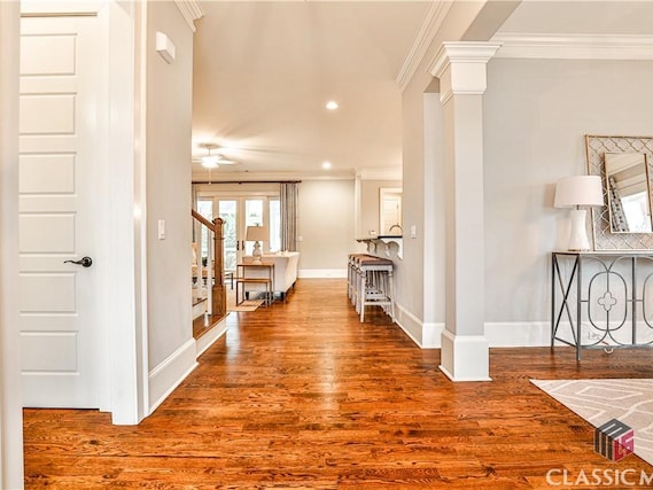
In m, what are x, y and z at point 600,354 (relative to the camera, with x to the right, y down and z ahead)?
(2.36, 0.94, 3.09)

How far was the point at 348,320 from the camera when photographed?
4352 millimetres

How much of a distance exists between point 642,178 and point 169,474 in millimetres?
4147

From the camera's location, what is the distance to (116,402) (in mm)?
1888

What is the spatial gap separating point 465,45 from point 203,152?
5599mm

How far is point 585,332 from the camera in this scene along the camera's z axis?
324cm

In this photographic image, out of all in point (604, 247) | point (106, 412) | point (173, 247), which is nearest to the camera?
point (106, 412)

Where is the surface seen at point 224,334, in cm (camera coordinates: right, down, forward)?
(-107, 94, 371)

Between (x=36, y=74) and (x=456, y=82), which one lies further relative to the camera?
(x=456, y=82)

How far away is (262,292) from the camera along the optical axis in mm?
6109

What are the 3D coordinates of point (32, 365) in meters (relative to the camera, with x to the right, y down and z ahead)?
(-1.72, 0.70, 2.05)

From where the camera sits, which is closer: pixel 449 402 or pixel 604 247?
pixel 449 402

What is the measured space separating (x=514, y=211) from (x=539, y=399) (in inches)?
65.9

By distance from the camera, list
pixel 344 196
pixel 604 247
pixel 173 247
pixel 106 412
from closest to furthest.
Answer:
pixel 106 412 < pixel 173 247 < pixel 604 247 < pixel 344 196

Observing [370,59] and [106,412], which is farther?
[370,59]

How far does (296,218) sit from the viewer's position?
909 cm

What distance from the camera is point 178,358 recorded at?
2.43m

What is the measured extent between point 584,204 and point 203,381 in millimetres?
3191

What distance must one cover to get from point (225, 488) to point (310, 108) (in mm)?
4358

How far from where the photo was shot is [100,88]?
1.98 meters

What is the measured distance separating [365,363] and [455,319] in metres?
0.79

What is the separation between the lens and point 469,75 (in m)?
2.50

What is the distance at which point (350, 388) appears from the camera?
2.35 meters
